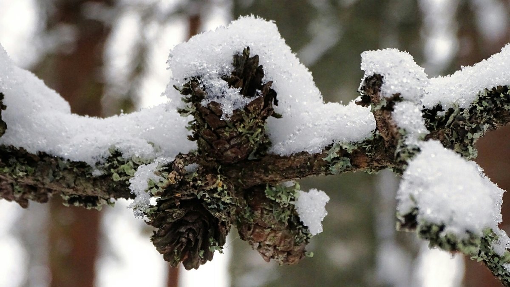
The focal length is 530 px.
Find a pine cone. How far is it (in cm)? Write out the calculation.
Position in the image: (240, 122)
Endpoints: (214, 158), (257, 55)
Apparent span = √((257 - 214)² + (158 - 55)²) = 112 px
True span ≈ 3.0 cm
Depth = focal length × true span / apparent span = 530 × 3.0 / 112 = 14.2 cm
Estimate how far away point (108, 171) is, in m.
0.156
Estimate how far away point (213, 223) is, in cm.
14.6
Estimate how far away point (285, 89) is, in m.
0.148
